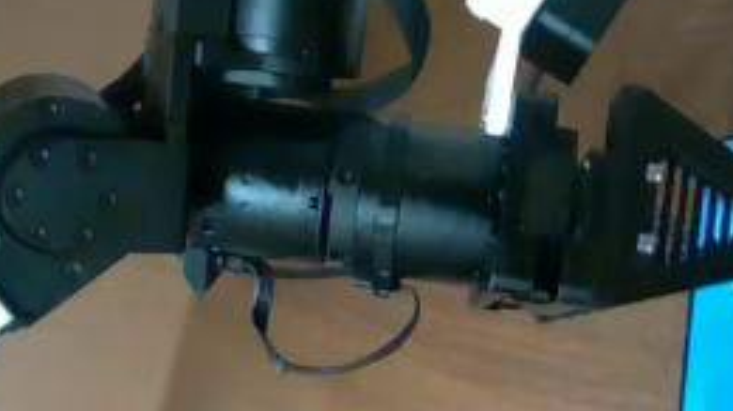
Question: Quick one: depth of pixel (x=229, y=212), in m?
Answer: 0.292 m.

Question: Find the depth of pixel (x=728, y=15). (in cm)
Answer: 40.6 cm.

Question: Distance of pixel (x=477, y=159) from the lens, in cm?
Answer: 28.7 cm.

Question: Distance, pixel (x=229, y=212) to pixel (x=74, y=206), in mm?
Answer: 48 mm.

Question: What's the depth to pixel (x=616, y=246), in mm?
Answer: 265 mm.

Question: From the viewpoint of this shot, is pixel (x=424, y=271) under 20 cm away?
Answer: No.

